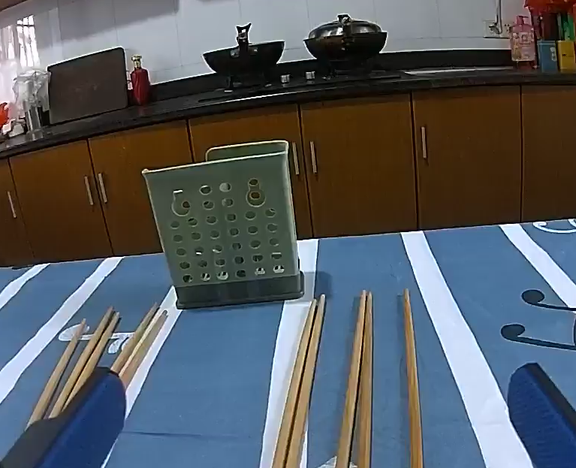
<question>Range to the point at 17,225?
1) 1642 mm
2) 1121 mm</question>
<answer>1)</answer>
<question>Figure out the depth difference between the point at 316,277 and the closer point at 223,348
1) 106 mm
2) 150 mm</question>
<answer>1)</answer>
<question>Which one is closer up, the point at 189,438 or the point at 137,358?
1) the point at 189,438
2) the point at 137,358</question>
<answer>1)</answer>
